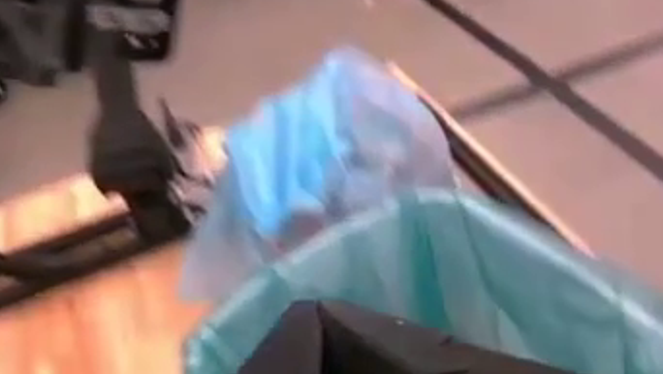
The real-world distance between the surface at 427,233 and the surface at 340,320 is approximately 27 centimetres.
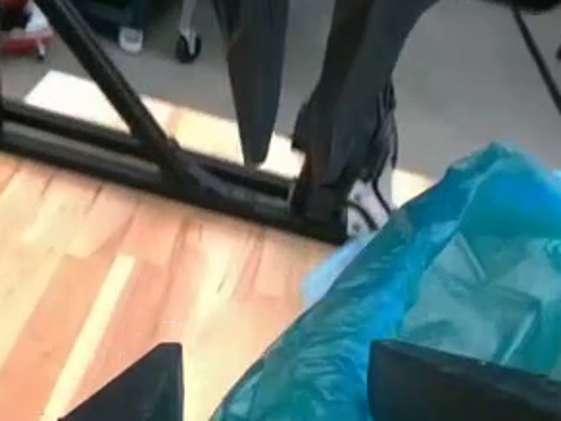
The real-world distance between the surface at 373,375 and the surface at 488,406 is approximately 3 centimetres.
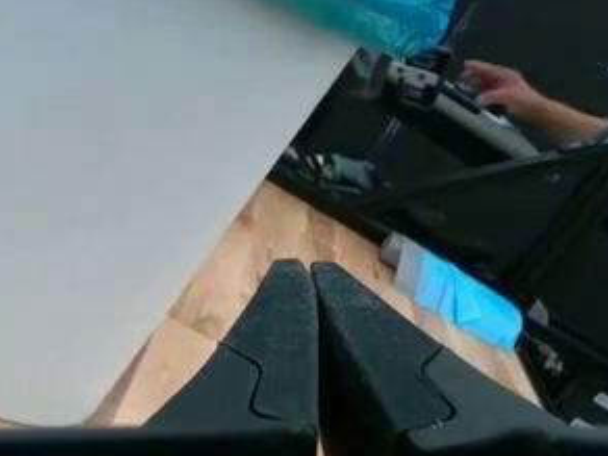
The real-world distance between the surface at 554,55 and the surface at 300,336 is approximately 266 centimetres.
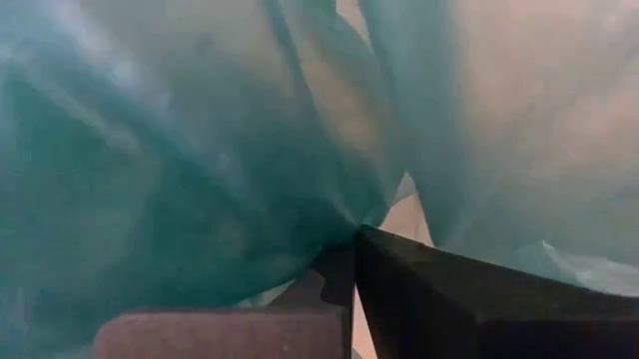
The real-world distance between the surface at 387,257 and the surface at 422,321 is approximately 2 centimetres.
